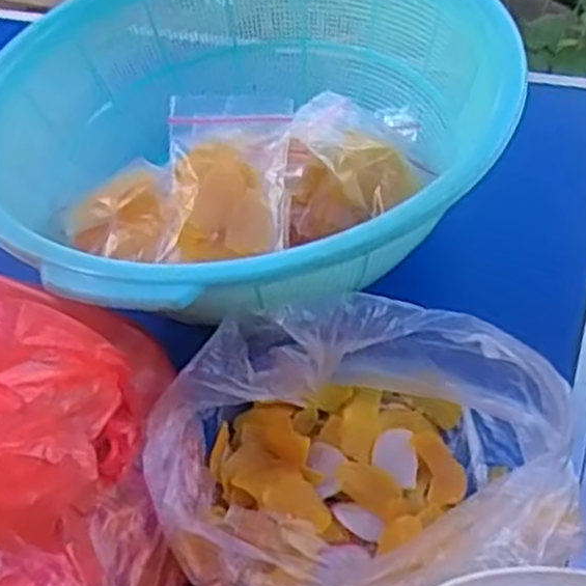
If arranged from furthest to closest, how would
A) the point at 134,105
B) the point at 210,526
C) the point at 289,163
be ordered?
the point at 134,105
the point at 289,163
the point at 210,526

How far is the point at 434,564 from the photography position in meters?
0.305

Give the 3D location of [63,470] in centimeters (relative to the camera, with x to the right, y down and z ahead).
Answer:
(-8.2, 6.4, 29.2)

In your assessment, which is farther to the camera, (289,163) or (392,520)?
(289,163)

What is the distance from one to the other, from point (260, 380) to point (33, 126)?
0.230m

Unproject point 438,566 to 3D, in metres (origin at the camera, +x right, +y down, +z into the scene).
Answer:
(0.054, 0.102, 0.305)

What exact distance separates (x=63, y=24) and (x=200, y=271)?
0.252m

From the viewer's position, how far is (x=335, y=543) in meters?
0.353

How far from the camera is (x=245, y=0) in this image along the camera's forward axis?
55.7 centimetres

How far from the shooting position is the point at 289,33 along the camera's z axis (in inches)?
22.29

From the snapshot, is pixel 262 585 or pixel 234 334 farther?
pixel 234 334

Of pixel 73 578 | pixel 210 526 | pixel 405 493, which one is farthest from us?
pixel 405 493

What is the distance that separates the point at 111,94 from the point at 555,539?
15.57 inches

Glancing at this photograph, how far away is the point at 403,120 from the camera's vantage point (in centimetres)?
52.6

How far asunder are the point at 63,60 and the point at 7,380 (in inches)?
12.27

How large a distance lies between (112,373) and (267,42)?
1.042 ft

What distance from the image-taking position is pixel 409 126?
0.524m

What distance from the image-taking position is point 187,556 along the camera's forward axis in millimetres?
335

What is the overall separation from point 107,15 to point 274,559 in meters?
0.372

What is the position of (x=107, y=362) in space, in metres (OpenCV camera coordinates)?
(-0.074, 0.028, 0.326)

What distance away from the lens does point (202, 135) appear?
0.413 meters

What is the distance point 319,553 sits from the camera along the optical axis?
1.149ft

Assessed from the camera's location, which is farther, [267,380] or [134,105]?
[134,105]
